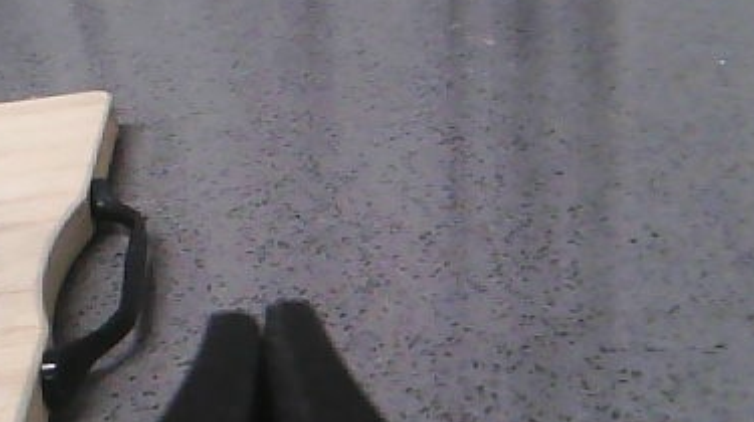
- Could you estimate how far the black handle at column 67, row 364 is from the fingertips of the gripper?
- Distance is 154 mm.
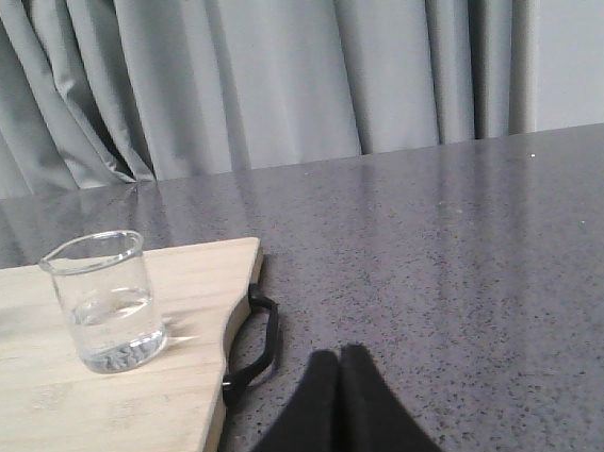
- Could you estimate how far the black handle at column 235, row 382 is from the fingertips of the gripper?
- Distance is 154 mm.
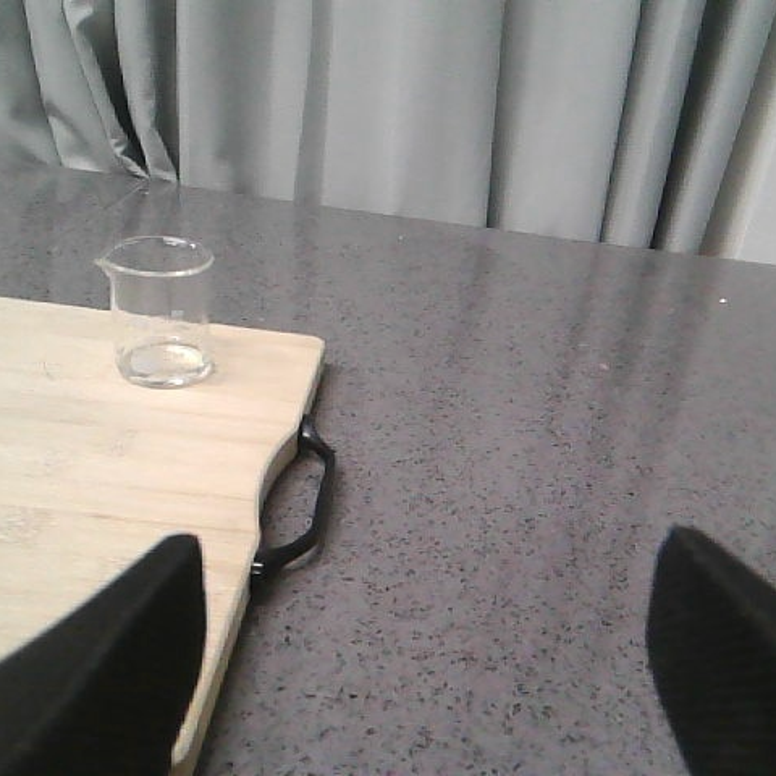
- Could you estimate how far the black handle at column 270, row 558 is from the fingertips of the gripper?
- Distance is 193 mm.
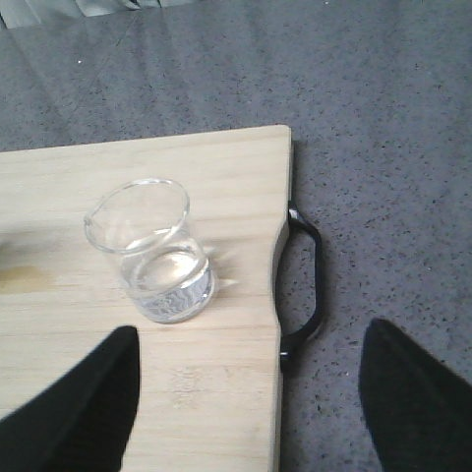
- Could you estimate how far the black handle at column 292, row 341 is from the fingertips of the gripper?
- Distance is 119 mm.
